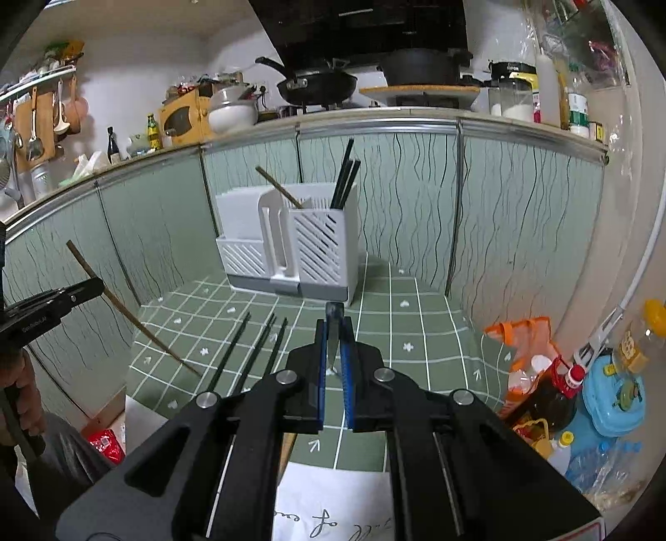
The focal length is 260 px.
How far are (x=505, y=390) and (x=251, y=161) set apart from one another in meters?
0.905

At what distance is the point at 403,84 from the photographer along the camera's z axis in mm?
674

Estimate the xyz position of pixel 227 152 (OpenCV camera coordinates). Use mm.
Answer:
(-368, -406, 798)

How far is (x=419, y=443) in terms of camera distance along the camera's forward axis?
0.050m

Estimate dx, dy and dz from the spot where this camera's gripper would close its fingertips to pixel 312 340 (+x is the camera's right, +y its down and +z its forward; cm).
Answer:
(-2.7, 6.9, 22.4)

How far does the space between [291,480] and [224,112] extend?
976 millimetres

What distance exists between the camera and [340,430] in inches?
9.14

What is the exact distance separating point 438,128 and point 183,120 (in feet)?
3.881

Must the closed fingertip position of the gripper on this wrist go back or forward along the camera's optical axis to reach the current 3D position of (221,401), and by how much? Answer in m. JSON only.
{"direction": "back", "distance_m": 0.063}

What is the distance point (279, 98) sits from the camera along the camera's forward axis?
1184 millimetres

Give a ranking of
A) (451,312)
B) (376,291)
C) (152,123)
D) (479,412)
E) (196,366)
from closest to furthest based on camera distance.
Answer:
1. (479,412)
2. (196,366)
3. (451,312)
4. (376,291)
5. (152,123)

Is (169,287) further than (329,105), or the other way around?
(329,105)

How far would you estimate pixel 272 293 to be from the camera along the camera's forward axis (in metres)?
0.451

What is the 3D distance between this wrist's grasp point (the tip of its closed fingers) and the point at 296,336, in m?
0.247

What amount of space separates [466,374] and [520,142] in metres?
0.533

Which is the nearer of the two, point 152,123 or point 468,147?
point 468,147

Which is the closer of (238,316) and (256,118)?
(238,316)

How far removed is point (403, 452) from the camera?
0.158 ft

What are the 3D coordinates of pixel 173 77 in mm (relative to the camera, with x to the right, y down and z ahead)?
(-957, -1151, 1009)

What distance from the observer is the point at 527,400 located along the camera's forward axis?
0.389 m

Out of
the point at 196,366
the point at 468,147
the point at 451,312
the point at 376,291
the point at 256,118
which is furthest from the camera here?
the point at 256,118

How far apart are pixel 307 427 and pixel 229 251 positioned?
1.349 feet

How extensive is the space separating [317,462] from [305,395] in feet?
0.651

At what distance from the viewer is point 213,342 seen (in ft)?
1.161

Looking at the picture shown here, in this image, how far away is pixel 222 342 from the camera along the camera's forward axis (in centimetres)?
35.3

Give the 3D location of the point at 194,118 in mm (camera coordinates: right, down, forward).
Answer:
(-660, -716, 964)

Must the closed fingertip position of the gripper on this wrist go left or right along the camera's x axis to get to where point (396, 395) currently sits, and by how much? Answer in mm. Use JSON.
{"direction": "right", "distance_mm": 19}
